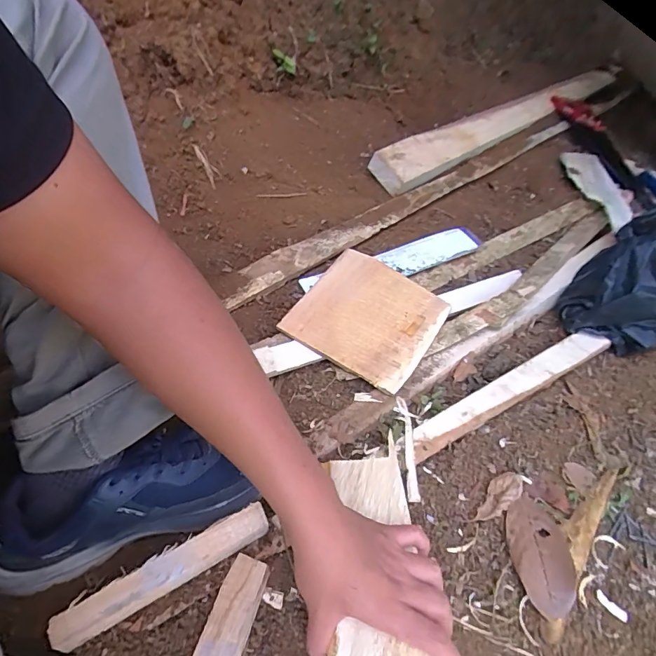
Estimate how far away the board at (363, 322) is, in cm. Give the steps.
Edge pixels: (305, 293), (420, 361)
Real size ≈ 20.2 cm
Apparent size = √((420 - 305)² + (361 - 293)²) = 134 px
Focal length ≈ 410 px
Distance = focal length × real size / apparent size = 410 × 20.2 / 134 = 61.8 cm
